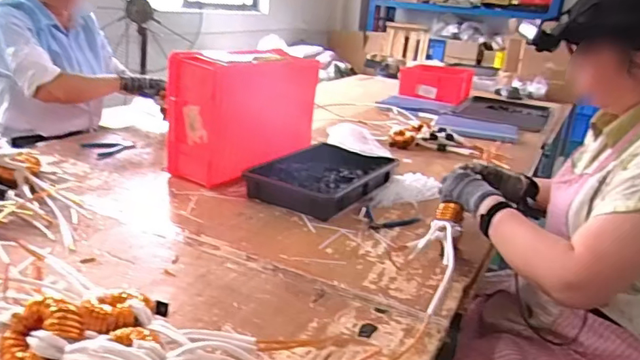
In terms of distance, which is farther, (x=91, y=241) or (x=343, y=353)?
(x=91, y=241)

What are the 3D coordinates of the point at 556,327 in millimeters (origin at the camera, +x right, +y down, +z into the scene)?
(409, 255, 883)

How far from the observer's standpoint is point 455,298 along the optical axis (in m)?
0.82

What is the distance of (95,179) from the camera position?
1167 mm

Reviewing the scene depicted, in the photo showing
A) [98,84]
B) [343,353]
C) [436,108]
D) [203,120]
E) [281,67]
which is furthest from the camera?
[436,108]

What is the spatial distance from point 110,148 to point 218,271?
724 mm

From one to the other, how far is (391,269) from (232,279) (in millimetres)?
271

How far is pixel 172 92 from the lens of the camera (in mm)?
1133

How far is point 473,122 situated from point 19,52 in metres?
1.53

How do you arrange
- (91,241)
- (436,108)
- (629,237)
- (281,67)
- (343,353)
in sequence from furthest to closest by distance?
1. (436,108)
2. (281,67)
3. (91,241)
4. (629,237)
5. (343,353)

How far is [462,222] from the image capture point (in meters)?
0.98

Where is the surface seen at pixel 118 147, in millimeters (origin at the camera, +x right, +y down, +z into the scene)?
(-549, -88, 1387)

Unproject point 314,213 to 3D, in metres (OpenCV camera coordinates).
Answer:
(-0.012, 0.070, 1.057)

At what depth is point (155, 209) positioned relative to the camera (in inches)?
41.26

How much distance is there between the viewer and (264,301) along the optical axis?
2.485ft

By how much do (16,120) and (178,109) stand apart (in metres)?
0.60

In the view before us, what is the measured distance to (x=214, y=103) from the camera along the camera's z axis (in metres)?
1.10

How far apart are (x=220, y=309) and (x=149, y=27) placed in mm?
2209

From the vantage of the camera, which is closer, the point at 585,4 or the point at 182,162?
the point at 585,4

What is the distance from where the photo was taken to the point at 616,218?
2.404 feet

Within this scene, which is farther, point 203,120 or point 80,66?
point 80,66

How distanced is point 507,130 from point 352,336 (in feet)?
4.69

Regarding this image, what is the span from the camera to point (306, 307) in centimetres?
75.0
